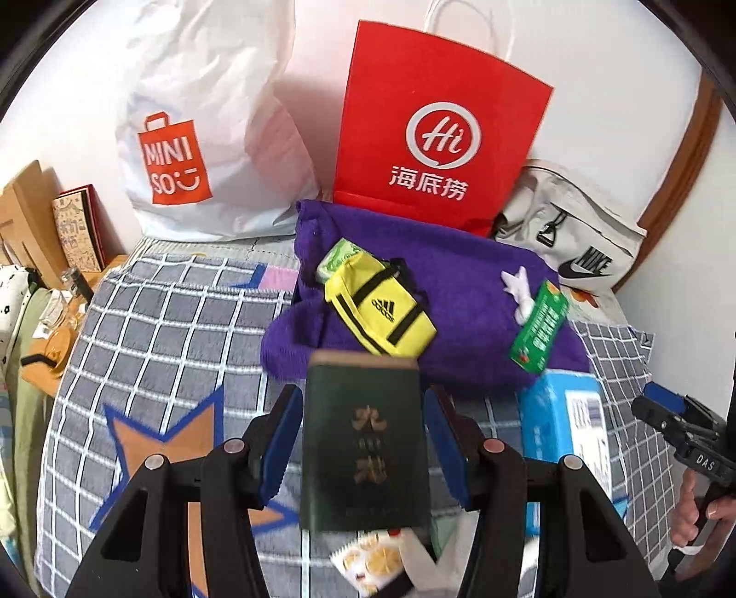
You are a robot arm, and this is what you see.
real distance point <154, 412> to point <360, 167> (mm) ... 336
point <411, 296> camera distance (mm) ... 275
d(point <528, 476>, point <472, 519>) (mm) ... 148
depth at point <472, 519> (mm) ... 164
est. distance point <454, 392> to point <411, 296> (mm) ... 101
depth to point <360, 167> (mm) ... 301
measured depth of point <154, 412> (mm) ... 186
